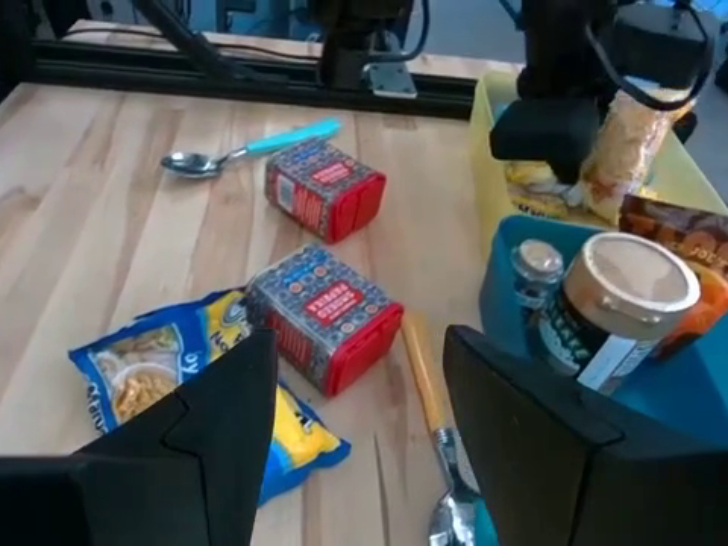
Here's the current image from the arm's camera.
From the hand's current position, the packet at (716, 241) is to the right.
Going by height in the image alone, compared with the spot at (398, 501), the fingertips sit higher.
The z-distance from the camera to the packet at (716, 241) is 301 millimetres.
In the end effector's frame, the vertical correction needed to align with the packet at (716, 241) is 33 millimetres down.
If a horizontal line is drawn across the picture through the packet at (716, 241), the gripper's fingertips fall below it.
